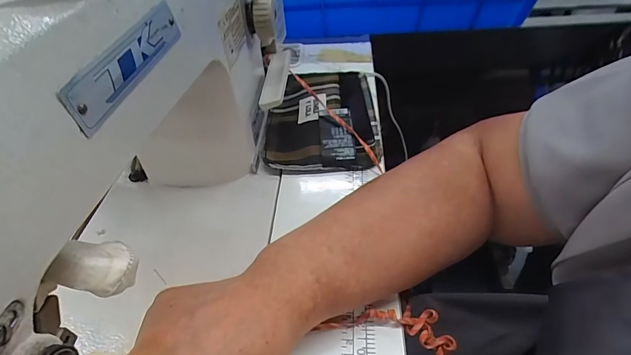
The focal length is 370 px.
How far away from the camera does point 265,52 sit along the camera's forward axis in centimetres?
45.5

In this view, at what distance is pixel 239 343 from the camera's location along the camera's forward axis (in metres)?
0.212

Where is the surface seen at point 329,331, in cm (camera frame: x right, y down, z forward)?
(1.0, 10.9, 26.5)

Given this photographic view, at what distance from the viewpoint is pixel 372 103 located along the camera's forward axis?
484mm

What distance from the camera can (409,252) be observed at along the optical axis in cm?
26.4

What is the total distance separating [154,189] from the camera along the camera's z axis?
0.385 m

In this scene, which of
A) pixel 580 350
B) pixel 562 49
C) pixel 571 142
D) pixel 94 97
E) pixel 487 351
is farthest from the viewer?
pixel 562 49

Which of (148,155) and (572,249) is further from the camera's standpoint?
(148,155)

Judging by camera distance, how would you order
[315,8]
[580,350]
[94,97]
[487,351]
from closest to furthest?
[94,97]
[580,350]
[487,351]
[315,8]

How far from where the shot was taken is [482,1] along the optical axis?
0.579 metres

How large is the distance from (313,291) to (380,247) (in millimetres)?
58

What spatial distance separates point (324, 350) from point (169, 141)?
0.750ft

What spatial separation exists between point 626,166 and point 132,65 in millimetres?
277

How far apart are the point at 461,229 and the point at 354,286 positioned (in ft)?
0.329

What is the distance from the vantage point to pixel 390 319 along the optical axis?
10.42 inches

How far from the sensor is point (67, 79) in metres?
0.147

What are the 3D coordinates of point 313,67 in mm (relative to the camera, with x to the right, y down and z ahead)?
(-4, -164, 555)

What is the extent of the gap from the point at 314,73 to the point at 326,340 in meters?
0.382

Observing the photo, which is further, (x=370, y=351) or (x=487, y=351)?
(x=487, y=351)

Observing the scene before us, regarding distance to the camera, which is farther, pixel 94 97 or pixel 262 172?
pixel 262 172

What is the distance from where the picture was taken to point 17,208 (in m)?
0.127

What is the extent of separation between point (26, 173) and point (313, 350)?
0.202 m

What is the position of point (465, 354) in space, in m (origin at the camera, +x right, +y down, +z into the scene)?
(0.168, 0.199, 0.419)
